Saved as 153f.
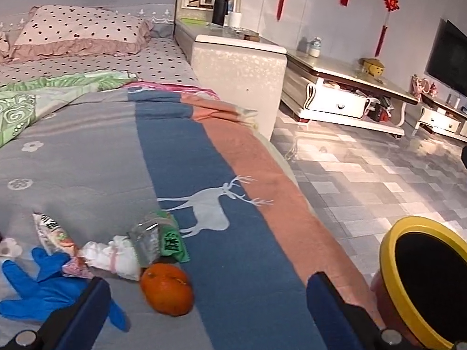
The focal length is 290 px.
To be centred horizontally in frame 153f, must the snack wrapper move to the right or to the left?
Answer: Right.
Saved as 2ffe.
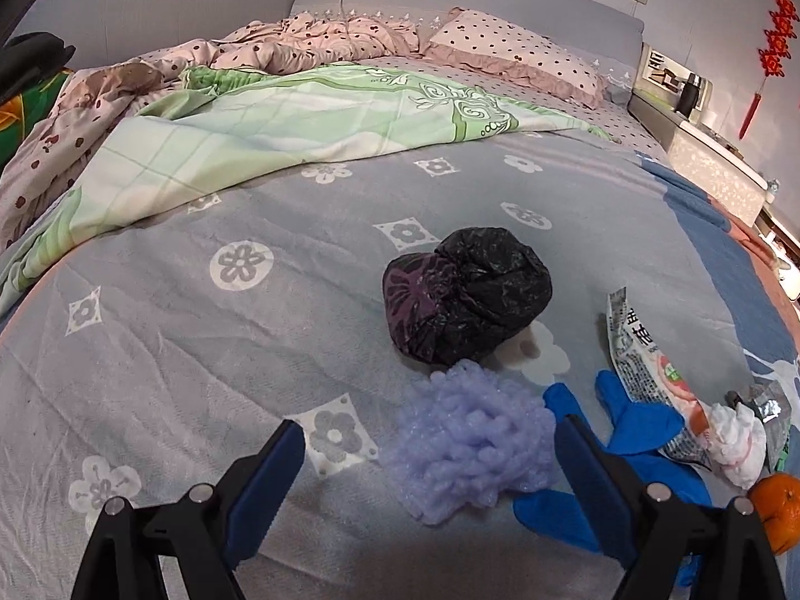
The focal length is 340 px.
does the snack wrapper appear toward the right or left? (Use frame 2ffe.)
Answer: Right.
